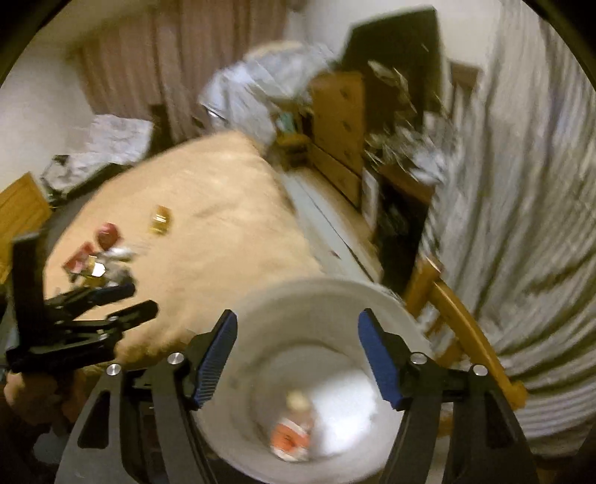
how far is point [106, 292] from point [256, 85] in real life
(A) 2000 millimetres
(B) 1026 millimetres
(A) 2000 millimetres
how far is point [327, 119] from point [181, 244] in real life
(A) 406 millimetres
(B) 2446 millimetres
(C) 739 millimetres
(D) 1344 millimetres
(D) 1344 millimetres
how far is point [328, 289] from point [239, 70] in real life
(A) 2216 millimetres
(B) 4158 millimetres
(A) 2216 millimetres
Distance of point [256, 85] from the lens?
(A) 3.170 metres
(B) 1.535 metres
(B) 1.535 metres
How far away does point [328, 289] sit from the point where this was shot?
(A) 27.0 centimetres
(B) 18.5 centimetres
(A) 27.0 centimetres
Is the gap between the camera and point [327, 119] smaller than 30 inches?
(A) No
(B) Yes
(A) No
